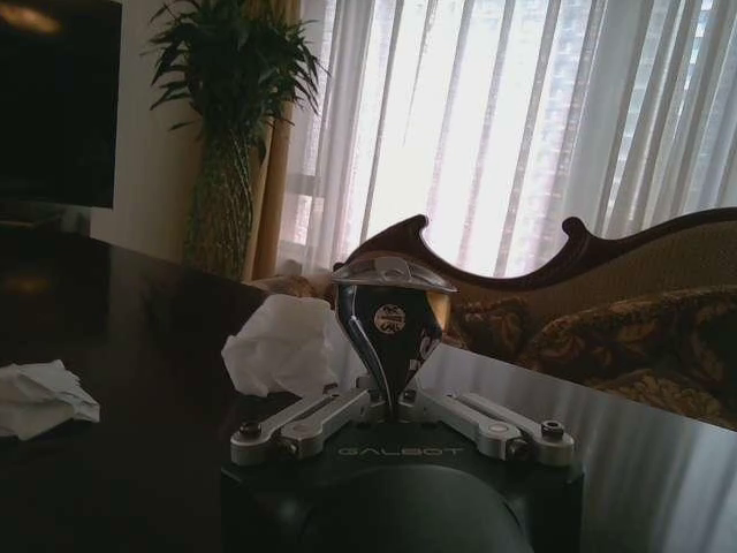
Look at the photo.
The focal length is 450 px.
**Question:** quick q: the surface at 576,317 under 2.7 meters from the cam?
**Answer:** Yes

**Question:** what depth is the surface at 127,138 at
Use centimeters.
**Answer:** Maybe 243.8 centimeters.

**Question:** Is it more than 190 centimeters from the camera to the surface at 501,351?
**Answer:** No

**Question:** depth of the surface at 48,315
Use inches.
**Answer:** About 15.3 inches.

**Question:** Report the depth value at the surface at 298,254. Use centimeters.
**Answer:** 282.6 centimeters.

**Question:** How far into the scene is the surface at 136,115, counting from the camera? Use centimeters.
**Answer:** About 244.7 centimeters from the camera.

